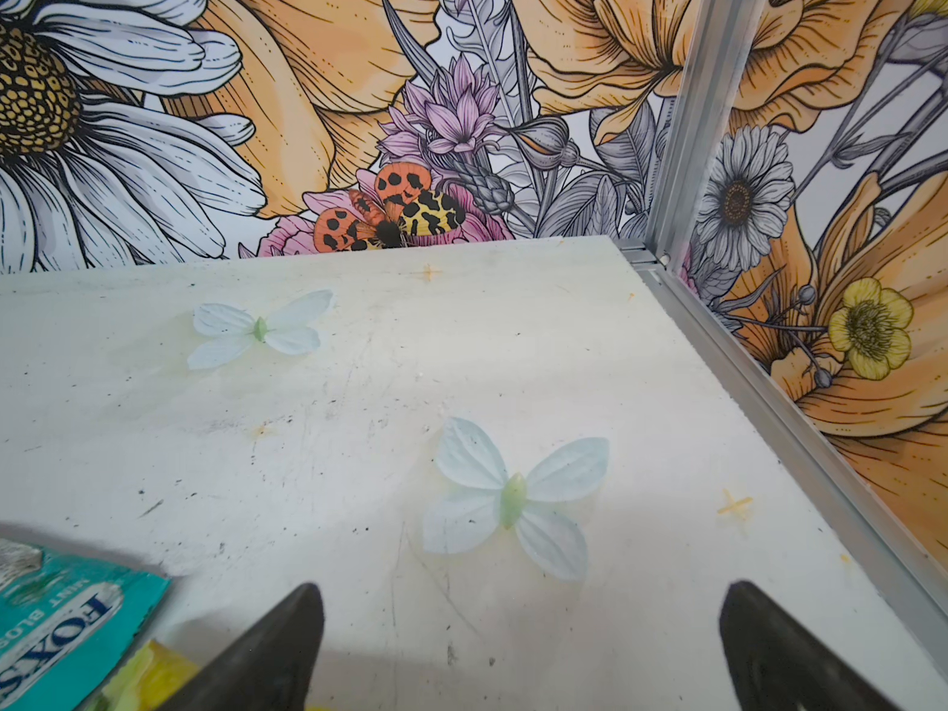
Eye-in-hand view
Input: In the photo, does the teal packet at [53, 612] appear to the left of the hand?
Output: yes
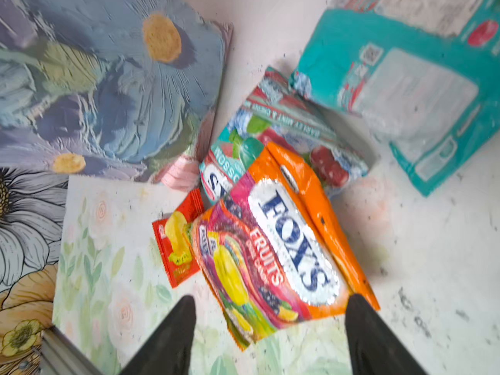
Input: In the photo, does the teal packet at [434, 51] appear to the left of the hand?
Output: no
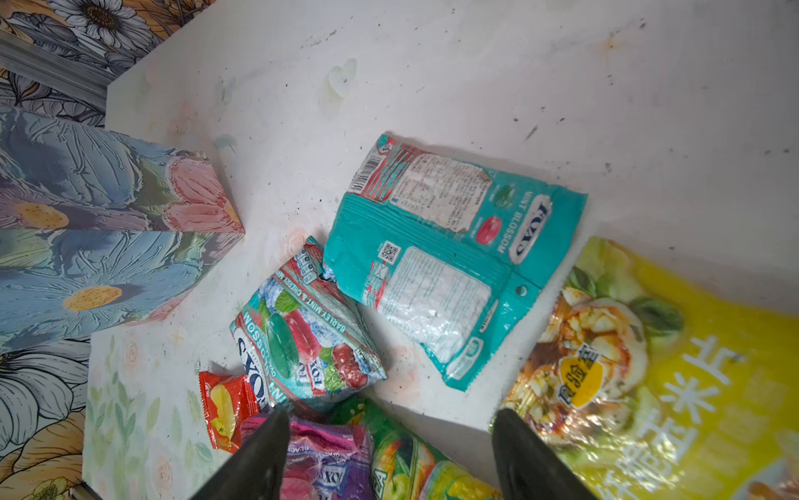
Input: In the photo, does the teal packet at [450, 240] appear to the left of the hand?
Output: no
